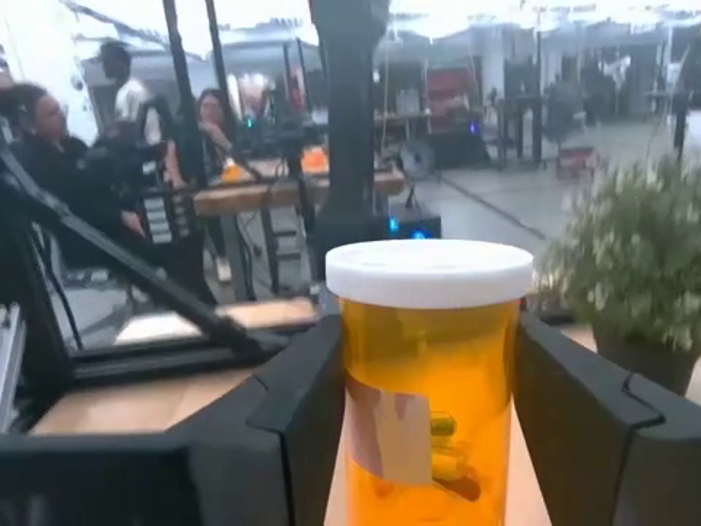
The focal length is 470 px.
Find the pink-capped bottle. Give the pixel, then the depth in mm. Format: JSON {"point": null, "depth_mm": null}
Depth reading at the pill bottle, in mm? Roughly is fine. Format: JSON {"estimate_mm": 89}
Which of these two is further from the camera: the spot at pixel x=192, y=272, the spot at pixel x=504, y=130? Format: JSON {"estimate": "spot at pixel x=504, y=130"}
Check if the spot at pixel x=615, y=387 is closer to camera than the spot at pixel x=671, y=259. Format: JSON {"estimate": true}
